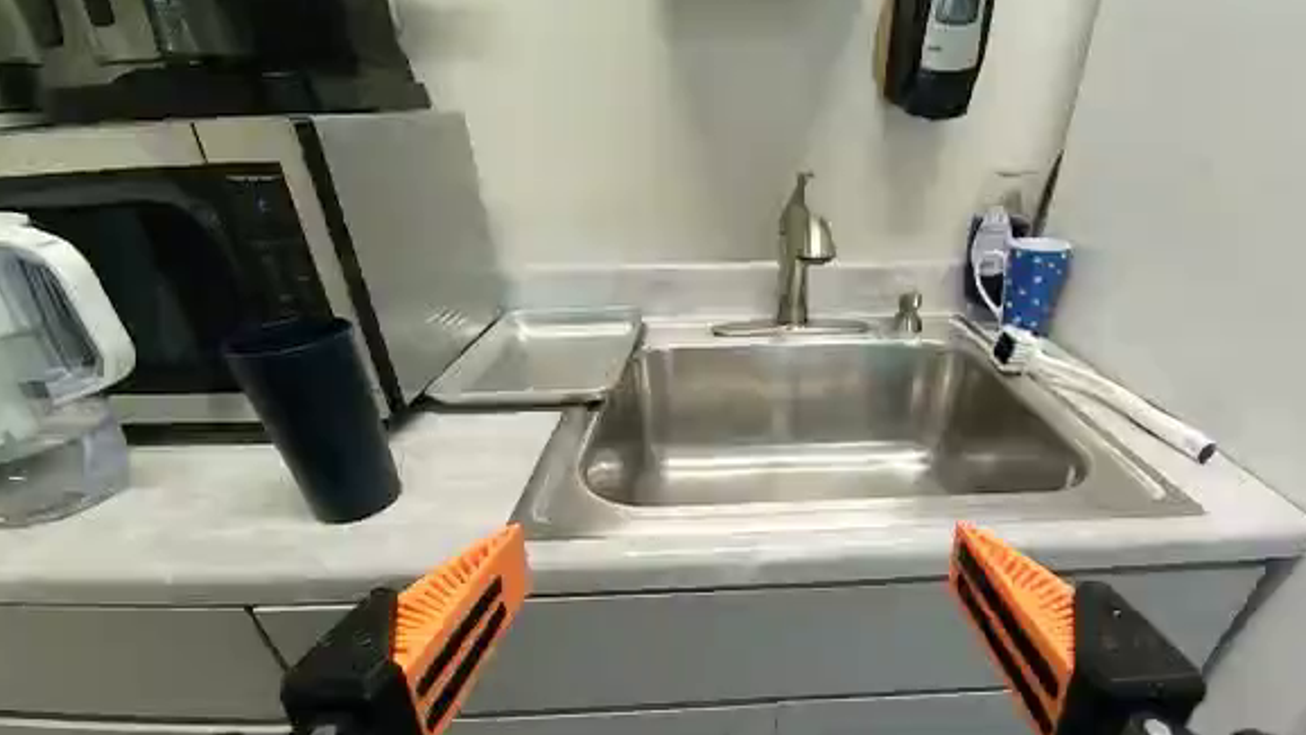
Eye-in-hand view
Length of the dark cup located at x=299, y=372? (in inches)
6.7in
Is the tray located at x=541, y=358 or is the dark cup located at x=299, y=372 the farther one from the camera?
the tray
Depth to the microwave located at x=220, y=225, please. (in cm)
44.8cm
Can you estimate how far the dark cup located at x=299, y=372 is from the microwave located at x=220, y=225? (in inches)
7.7in
